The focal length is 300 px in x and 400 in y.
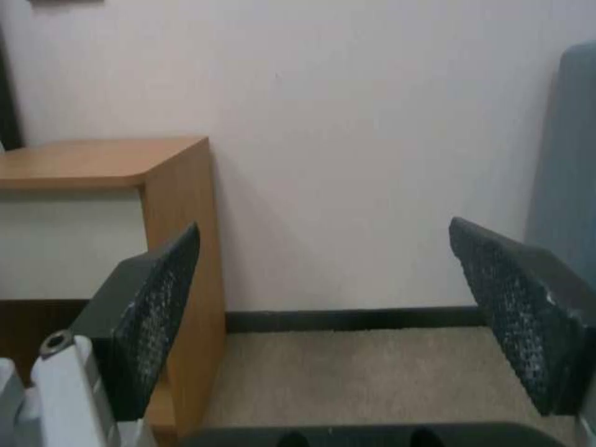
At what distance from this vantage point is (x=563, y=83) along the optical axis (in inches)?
28.08

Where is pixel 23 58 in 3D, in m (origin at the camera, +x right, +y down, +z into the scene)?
(-0.661, -0.296, 0.718)

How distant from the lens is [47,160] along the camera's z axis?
1.807 ft

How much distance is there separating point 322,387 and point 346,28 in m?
0.655

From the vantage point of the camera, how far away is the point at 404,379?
762 millimetres

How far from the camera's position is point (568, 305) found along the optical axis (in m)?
0.072

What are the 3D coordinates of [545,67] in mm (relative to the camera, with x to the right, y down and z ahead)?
(598, -283, 725)

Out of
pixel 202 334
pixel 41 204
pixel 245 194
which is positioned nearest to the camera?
pixel 41 204

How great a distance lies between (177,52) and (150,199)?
372 millimetres

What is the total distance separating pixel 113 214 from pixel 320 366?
569 mm

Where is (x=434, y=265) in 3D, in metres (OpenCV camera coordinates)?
(0.391, 0.093, 0.865)

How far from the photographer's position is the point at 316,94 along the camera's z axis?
740 millimetres

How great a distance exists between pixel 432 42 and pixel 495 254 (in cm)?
73.7

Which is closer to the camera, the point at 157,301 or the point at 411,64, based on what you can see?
the point at 157,301

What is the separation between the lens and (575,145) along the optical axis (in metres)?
0.681

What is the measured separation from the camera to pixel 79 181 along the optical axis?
1.447ft

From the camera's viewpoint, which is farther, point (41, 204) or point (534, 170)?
point (534, 170)

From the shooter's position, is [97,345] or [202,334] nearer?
[97,345]

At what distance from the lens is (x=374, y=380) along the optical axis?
76.4 centimetres

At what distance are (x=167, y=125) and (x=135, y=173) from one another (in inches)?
13.64

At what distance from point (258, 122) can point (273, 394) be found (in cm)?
50.6

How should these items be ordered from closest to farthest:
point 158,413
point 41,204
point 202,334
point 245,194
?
point 41,204, point 158,413, point 202,334, point 245,194

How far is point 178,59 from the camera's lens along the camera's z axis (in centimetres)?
71.9
